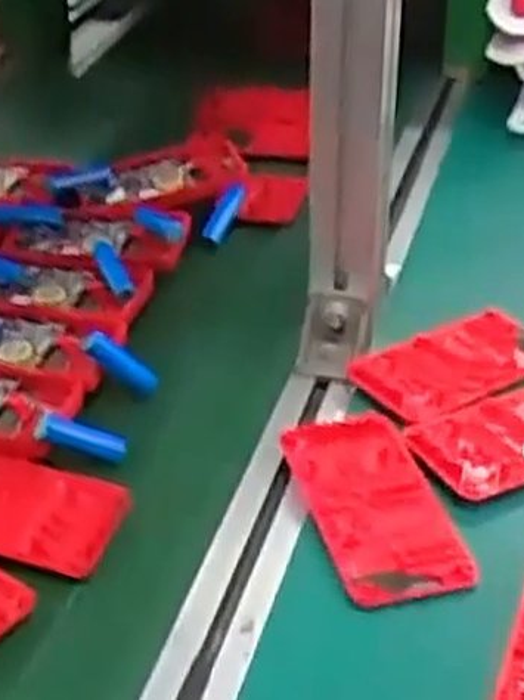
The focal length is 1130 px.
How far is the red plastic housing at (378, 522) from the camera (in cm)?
56.1
